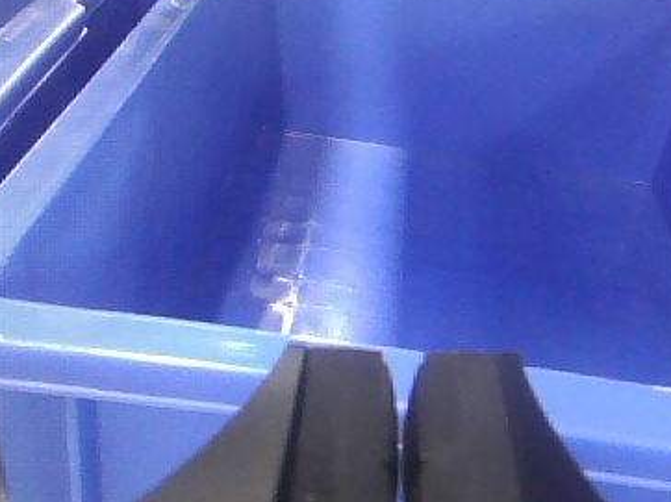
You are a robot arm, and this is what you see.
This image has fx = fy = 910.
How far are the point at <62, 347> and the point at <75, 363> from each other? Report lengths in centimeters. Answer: 0.5 cm
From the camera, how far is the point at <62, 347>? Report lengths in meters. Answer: 0.234 m
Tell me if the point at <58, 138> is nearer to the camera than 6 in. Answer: no
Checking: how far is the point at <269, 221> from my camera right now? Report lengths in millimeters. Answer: 577 mm
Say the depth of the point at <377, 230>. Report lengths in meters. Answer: 0.583 m
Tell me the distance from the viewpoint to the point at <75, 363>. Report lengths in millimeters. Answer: 235 mm
